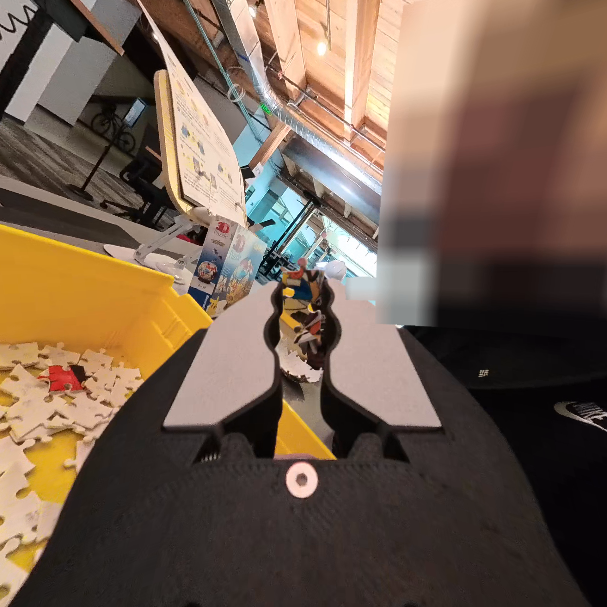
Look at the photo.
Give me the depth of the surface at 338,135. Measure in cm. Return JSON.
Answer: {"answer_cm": 448}
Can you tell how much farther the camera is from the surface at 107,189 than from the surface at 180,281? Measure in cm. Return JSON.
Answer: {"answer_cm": 298}
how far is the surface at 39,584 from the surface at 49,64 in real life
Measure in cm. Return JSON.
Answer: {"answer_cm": 552}
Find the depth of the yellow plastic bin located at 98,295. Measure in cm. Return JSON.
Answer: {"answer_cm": 25}
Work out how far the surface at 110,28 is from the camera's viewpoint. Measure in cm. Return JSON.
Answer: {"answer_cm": 427}
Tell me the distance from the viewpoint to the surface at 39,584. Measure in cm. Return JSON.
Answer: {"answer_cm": 4}
